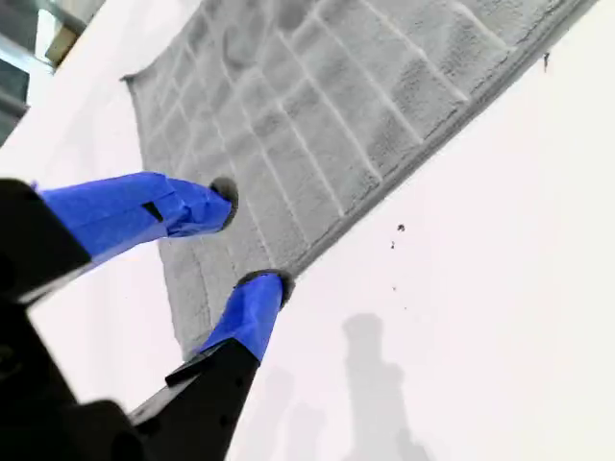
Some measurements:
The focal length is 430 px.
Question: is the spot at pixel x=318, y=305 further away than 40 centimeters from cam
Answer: No.

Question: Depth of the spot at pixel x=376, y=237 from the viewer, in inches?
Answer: Approximately 7.6 inches.

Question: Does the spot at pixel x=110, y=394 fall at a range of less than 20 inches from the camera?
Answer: Yes.

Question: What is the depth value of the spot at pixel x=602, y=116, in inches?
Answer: Approximately 5.9 inches.

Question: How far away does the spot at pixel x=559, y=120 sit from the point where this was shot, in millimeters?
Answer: Approximately 157 millimeters.

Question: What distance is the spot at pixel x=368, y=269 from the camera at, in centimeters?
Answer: Approximately 19.2 centimeters.

